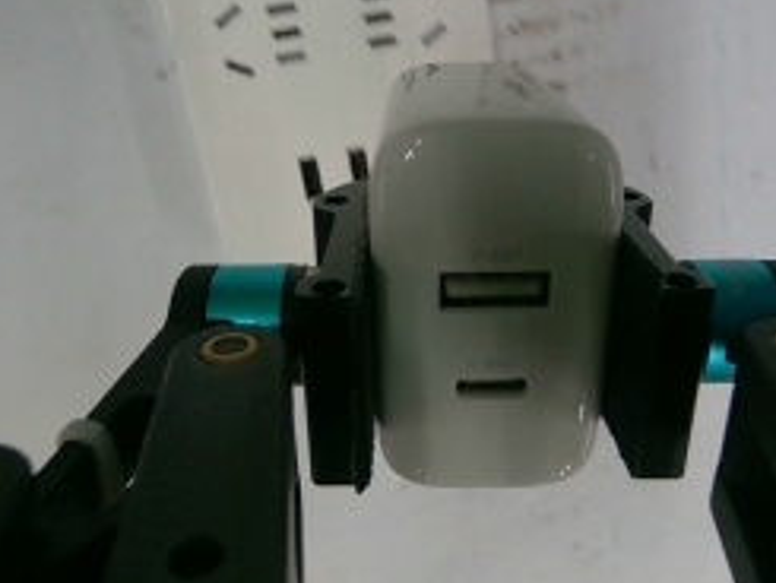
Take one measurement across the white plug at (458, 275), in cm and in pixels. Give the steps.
Actual size ~ 3.2 cm
Edges: (375, 275), (612, 275)
Size in pixels = 612 - 375 = 237 px
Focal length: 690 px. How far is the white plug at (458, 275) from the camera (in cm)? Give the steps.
Depth = focal length * actual size / size in pixels = 690 * 3.2 / 237 = 9.3 cm
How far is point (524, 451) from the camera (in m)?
0.099
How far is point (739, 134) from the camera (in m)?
0.238
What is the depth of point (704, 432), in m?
0.271
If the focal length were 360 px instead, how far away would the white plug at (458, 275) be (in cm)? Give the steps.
Depth = focal length * actual size / size in pixels = 360 * 3.2 / 237 = 4.9 cm
